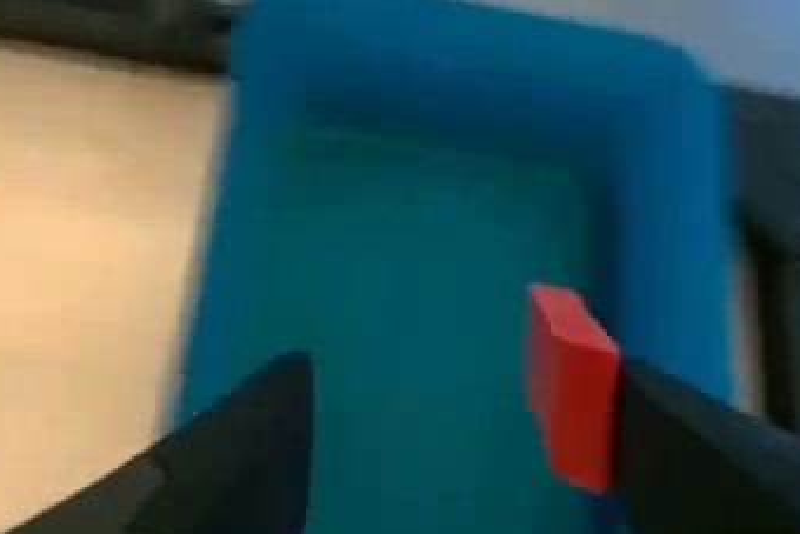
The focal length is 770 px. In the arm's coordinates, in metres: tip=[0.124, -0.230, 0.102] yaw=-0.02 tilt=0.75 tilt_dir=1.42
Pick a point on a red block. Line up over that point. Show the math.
Red block: at (587, 363)
Spot straight below the gripper: (364, 485)
Offset right in the image ≈ 0.016 m
Offset up in the image ≈ 0.002 m
Image right, in the arm's axes = (cos(yaw), sin(yaw)) = (cos(-0.02), sin(-0.02)) = (1.000, -0.020)
Image up, in the arm's axes = (-sin(yaw), cos(yaw)) = (0.020, 1.000)
Move = offset right × image right + offset up × image up = 0.016 × (1.000, -0.020) + 0.002 × (0.020, 1.000) = (0.016, 0.002) m
Goal = tip + move = (0.124, -0.230) + (0.016, 0.002) = (0.140, -0.228) m
Length of the move = √(0.016² + 0.002²) = 0.016 m
Lined up before moving (within 0.02 m)? 0.016 < 0.02, so yes
